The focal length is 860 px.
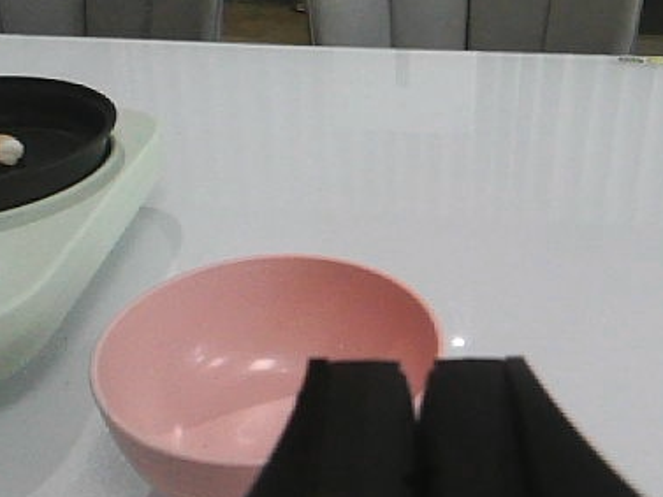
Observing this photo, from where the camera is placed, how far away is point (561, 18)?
1.224 meters

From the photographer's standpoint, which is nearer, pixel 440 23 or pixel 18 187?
pixel 18 187

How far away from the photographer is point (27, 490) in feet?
1.198

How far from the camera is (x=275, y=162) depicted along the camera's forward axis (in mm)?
635

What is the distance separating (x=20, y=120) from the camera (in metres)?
0.555

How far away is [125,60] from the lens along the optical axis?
83.4 cm

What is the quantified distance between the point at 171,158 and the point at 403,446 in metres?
0.567

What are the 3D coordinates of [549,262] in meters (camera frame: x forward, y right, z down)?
(0.508, 0.130, 0.009)

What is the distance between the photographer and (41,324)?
0.394m

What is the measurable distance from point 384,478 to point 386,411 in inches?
0.46

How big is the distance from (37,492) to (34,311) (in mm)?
74

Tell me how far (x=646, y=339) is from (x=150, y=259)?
0.920 ft

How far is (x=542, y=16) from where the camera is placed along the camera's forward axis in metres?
1.243

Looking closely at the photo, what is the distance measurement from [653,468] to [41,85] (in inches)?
16.46

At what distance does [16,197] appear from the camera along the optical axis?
44.5cm

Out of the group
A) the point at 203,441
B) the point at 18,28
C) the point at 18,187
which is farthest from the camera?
the point at 18,28

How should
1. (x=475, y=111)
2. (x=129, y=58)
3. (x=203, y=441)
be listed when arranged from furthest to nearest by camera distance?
(x=129, y=58)
(x=475, y=111)
(x=203, y=441)

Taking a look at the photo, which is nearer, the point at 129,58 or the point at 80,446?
the point at 80,446

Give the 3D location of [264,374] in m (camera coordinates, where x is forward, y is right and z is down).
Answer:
(0.397, -0.030, 0.056)

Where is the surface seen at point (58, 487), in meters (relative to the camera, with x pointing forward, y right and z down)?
(0.367, -0.108, 0.095)

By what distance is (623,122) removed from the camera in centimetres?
70.7

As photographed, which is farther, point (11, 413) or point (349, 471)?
point (11, 413)

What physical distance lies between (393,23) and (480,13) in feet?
0.451
